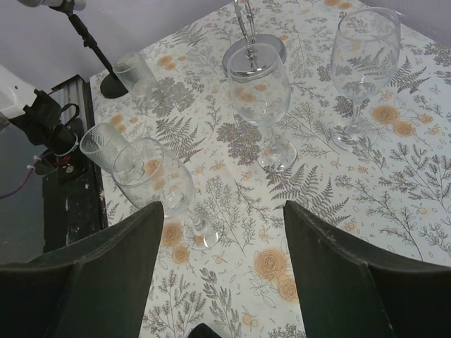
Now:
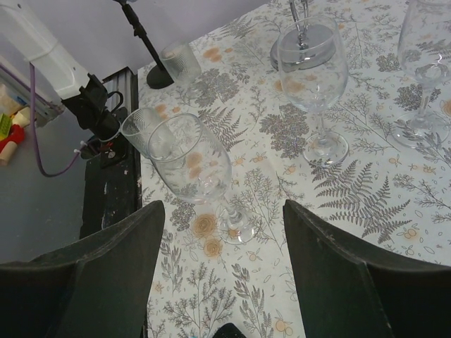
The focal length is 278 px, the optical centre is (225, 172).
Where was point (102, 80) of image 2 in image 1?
[51, 90]
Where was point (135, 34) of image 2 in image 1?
[85, 45]
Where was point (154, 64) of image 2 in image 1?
[107, 72]
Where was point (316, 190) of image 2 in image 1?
[271, 194]
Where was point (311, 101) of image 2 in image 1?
[261, 116]
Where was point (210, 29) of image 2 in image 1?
[162, 36]
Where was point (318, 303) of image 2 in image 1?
on the gripper
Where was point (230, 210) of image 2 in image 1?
[194, 218]
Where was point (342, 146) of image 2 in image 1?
[291, 151]
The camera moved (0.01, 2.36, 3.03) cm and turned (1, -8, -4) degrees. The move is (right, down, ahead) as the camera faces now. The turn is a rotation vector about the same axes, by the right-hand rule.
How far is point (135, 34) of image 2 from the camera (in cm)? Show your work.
Same point in image 1: (85, 45)
Lens distortion: small
Without the rotation = (85, 45) rotated by (-1, 8, 4) degrees = (140, 50)
Disparity in y = 50 - 34 = 16 px
Pixels from centre = 50 - 172 = -122 px
Depth = (focal length * move down - pixels from centre * move ahead) / disparity = (278 * 2.36 - (-122) * 3.03) / 16 = (656.08 - (-369.66)) / 16 = 1025.74 / 16 = 64.1 cm
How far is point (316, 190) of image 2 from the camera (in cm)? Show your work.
Same point in image 1: (271, 194)
Lens distortion: small
Without the rotation = (271, 194) rotated by (-1, 8, 4) degrees = (310, 204)
Disparity in y = 204 - 190 = 14 px
Pixels from centre = 204 - 172 = 32 px
Depth = (focal length * move down - pixels from centre * move ahead) / disparity = (278 * 2.36 - 32 * 3.03) / 14 = (656.08 - 96.96) / 14 = 559.12 / 14 = 39.9 cm
